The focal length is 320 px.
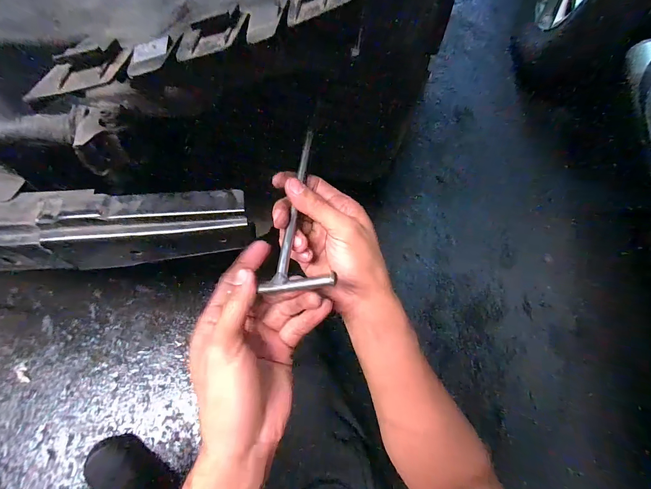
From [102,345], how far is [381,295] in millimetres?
807

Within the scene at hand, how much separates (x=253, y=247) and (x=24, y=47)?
0.204 metres

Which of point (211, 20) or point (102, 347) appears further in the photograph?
point (102, 347)

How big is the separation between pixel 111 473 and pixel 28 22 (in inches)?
32.36

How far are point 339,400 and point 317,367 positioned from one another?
58mm

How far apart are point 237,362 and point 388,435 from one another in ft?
0.737

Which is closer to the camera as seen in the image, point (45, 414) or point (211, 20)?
point (211, 20)

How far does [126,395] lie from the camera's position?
0.748 m

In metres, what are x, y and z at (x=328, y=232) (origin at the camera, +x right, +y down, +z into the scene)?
(0.003, -0.010, 0.282)

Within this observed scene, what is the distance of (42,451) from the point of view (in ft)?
2.287

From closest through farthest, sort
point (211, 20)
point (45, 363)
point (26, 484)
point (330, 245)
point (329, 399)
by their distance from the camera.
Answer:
point (211, 20) < point (330, 245) < point (329, 399) < point (26, 484) < point (45, 363)

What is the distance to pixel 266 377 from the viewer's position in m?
0.256

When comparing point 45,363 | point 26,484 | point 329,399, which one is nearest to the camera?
point 329,399

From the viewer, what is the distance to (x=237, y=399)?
222 mm

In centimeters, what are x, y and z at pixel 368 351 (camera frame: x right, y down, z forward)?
(4.2, 10.6, 32.1)

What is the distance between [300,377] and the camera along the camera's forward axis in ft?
1.639

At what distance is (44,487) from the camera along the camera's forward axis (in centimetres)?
67.1

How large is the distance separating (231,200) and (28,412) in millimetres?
821

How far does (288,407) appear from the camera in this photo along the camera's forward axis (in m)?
0.254

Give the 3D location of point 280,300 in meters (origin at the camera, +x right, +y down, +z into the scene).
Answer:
(-0.038, 0.047, 0.275)

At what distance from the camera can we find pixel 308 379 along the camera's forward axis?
1.641 feet

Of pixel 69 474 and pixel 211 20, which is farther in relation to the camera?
pixel 69 474

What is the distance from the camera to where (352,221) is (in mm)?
281
